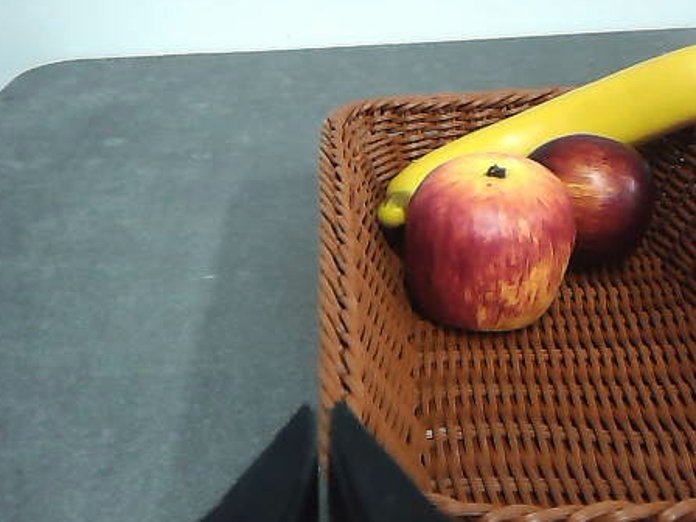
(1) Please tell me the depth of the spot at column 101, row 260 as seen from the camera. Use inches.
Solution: 15
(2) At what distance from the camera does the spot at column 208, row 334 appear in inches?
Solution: 13
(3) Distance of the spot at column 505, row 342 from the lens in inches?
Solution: 12
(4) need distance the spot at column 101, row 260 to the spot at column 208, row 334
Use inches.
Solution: 4
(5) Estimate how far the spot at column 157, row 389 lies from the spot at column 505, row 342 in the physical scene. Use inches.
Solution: 6
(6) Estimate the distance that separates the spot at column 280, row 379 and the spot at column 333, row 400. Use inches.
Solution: 4
